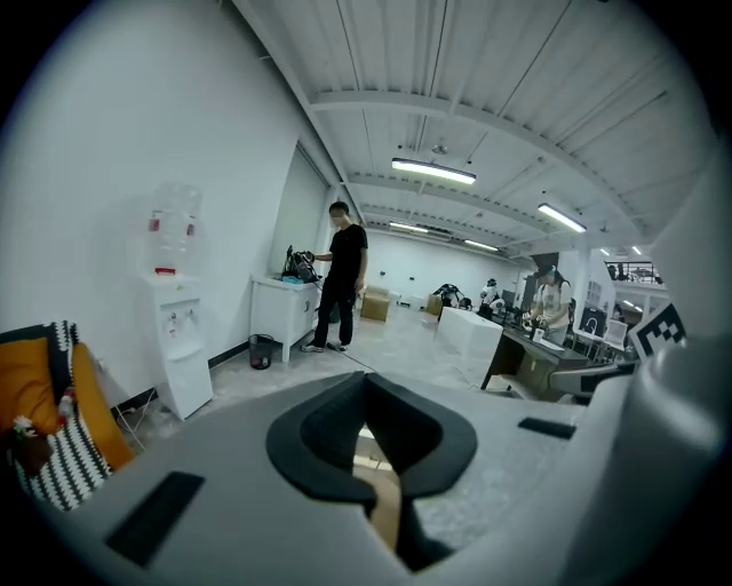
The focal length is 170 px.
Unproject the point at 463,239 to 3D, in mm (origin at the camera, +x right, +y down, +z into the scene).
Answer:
(2946, -1473, 4593)

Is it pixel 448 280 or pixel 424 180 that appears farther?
pixel 448 280

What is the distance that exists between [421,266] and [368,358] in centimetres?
370.9

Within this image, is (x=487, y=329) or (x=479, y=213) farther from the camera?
(x=479, y=213)

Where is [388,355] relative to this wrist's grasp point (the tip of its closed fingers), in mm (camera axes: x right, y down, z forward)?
(315, 824, 2093)

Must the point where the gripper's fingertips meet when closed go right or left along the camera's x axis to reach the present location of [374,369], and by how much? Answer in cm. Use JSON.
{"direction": "right", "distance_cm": 10.9}

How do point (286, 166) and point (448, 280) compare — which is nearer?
point (286, 166)

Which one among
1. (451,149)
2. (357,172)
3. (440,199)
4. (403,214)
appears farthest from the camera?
(403,214)

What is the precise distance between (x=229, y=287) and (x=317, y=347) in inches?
44.72

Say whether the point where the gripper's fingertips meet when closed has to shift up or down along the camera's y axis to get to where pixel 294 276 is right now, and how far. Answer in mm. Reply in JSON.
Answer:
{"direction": "up", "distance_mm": 192}

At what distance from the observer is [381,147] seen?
2.144 metres

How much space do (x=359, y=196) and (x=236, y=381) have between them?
4510 millimetres

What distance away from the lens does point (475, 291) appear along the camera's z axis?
4.888m

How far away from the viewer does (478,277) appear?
482.4cm

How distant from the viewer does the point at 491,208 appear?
284.7cm

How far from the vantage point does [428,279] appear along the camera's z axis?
5001mm

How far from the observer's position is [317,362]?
1722 millimetres

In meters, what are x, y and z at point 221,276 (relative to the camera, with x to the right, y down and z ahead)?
(-1.144, -0.106, 1.156)

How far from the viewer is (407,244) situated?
4934 millimetres

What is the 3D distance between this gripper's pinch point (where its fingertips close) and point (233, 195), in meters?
1.619

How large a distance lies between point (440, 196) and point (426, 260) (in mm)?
2208

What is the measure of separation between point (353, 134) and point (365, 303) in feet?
10.156

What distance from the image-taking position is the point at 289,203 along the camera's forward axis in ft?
6.767

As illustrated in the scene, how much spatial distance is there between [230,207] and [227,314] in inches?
35.16

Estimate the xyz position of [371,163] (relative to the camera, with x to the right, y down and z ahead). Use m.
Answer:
(0.126, -2.220, 2.637)

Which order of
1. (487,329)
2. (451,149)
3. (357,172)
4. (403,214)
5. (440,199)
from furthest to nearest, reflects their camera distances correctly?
(403,214) → (440,199) → (357,172) → (487,329) → (451,149)

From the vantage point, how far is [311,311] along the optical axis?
6.689 ft
